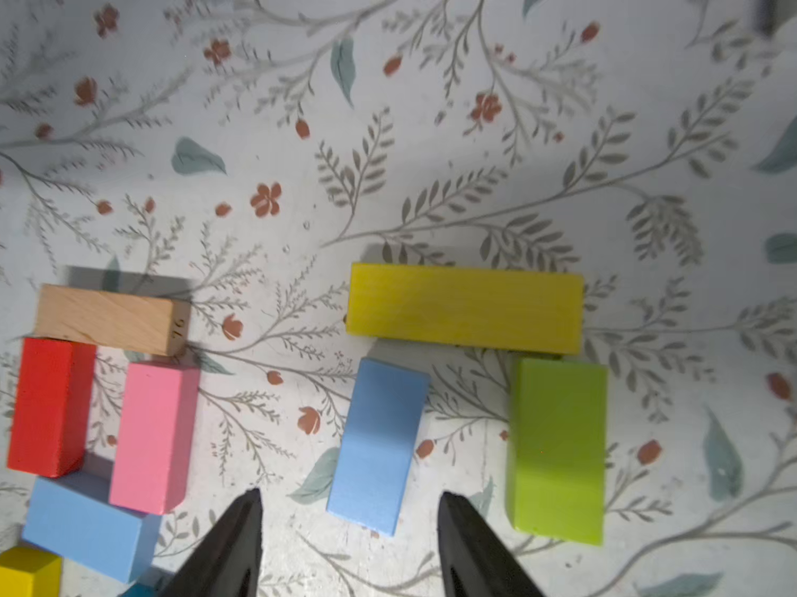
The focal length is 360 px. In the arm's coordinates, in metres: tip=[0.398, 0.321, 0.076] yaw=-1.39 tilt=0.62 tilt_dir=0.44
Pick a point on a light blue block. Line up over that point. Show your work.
Light blue block: at (380, 445)
Where the gripper would land: (378, 464)
Error right in the image: about 0.000 m
Error up in the image: about 0.007 m
Image right, in the arm's axes = (cos(yaw), sin(yaw)) = (cos(-1.39), sin(-1.39)) = (0.180, -0.984)
Image up, in the arm's axes = (-sin(yaw), cos(yaw)) = (0.984, 0.180)
Move = error right * image right + error up * image up = 0.000 * (0.180, -0.984) + 0.007 * (0.984, 0.180) = (0.007, 0.001) m
New position = tip + move = (0.398, 0.321) + (0.007, 0.001) = (0.405, 0.322) m
Distance to move = sqrt(0.007^2 + 0.001^2) = 0.007 m
Lined up to begin with (within 0.02 m)? 0.007 < 0.02, so yes
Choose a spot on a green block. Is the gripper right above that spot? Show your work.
Green block: at (557, 451)
Where the gripper would land: (378, 464)
Error right in the image: about 0.066 m
Error up in the image: about 0.008 m
Image right, in the arm's axes = (cos(yaw), sin(yaw)) = (cos(-1.39), sin(-1.39)) = (0.180, -0.984)
Image up, in the arm's axes = (-sin(yaw), cos(yaw)) = (0.984, 0.180)
Move = error right * image right + error up * image up = 0.066 * (0.180, -0.984) + 0.008 * (0.984, 0.180) = (0.020, -0.064) m
New position = tip + move = (0.398, 0.321) + (0.020, -0.064) = (0.418, 0.257) m
Distance to move = sqrt(0.020^2 + (-0.064)^2) = 0.067 m
Lined up (within 0.02 m)? 0.067 >= 0.02, so no
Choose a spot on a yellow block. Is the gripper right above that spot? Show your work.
Yellow block: at (465, 307)
Where the gripper would land: (378, 464)
Error right in the image: about 0.035 m
Error up in the image: about 0.058 m
Image right, in the arm's axes = (cos(yaw), sin(yaw)) = (cos(-1.39), sin(-1.39)) = (0.180, -0.984)
Image up, in the arm's axes = (-sin(yaw), cos(yaw)) = (0.984, 0.180)
Move = error right * image right + error up * image up = 0.035 * (0.180, -0.984) + 0.058 * (0.984, 0.180) = (0.063, -0.024) m
New position = tip + move = (0.398, 0.321) + (0.063, -0.024) = (0.461, 0.297) m
Distance to move = sqrt(0.063^2 + (-0.024)^2) = 0.067 m
Lined up (within 0.02 m)? 0.067 >= 0.02, so no
